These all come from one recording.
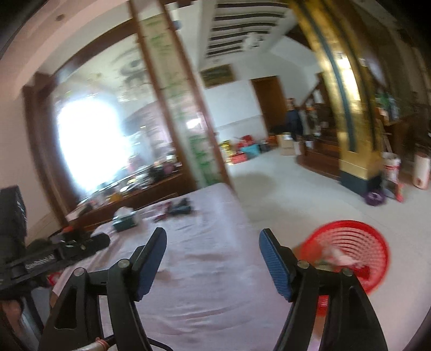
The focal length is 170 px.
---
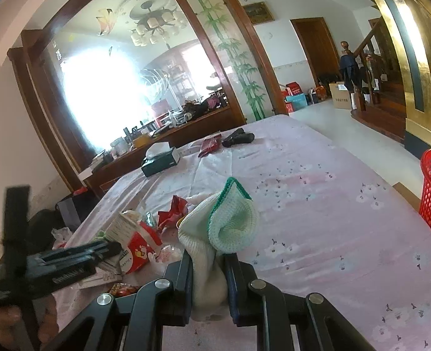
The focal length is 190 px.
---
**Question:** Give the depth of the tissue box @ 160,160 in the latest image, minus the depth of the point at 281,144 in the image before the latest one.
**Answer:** -104.5 inches

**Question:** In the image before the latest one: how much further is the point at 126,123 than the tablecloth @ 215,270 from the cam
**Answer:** 35.4 inches

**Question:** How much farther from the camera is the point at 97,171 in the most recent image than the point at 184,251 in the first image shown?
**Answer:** 26.7 inches

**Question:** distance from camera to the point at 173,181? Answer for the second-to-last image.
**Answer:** 42.9 inches

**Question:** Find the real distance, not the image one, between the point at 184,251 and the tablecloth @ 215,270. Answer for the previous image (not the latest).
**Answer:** 5.7 inches

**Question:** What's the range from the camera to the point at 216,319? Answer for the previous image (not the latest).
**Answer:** 9.3 inches

